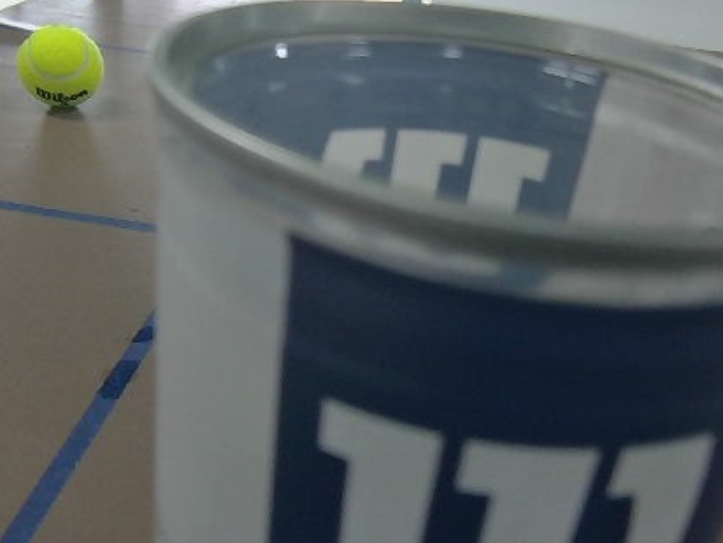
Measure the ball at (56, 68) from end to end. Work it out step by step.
Physical span ≈ 6.6 cm
Endpoints: (31, 94), (88, 37)
Apparent span = √((88 − 31)² + (94 − 37)²) = 81 px
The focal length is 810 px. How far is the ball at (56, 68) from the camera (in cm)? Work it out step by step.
Depth = focal length × physical span ÷ apparent span = 810 × 6.6 ÷ 81 = 66.0 cm
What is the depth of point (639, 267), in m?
0.133
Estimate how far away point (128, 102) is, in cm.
72.4
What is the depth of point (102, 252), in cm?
48.1
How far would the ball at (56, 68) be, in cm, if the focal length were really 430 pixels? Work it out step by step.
Depth = focal length × physical span ÷ apparent span = 430 × 6.6 ÷ 81 = 35.0 cm
